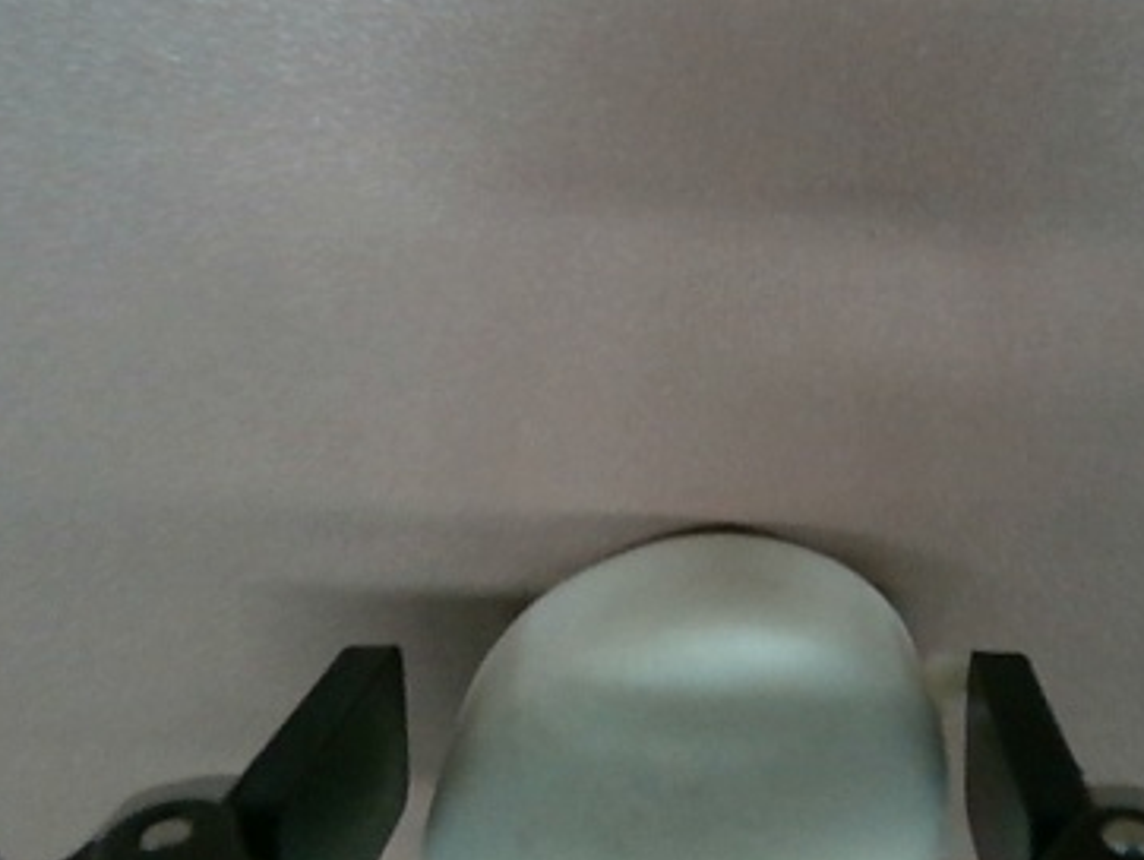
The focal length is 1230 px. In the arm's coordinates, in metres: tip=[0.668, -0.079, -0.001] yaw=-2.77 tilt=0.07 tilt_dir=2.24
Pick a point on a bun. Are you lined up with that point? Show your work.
Bun: pixel (690, 785)
Spot straight below the gripper: (682, 745)
Offset right in the picture ≈ 0.003 m
Offset up in the picture ≈ 0.013 m, ignoring height (the point only appears below the landing spot because of the viewpoint)
Picture right, in the arm's axes = (cos(yaw), sin(yaw)) = (cos(-2.77), sin(-2.77)) = (-0.932, -0.363)
Picture up, in the arm's axes = (-sin(yaw), cos(yaw)) = (0.363, -0.932)
Move = offset right × picture right + offset up × picture up = 0.003 × (-0.932, -0.363) + 0.013 × (0.363, -0.932) = (0.002, -0.013) m
Target = tip + move = (0.668, -0.079) + (0.002, -0.013) = (0.670, -0.092) m
Distance to move = √(0.002² + (-0.013)²) = 0.013 m
Lined up (within 0.02 m)? 0.013 < 0.02, so yes
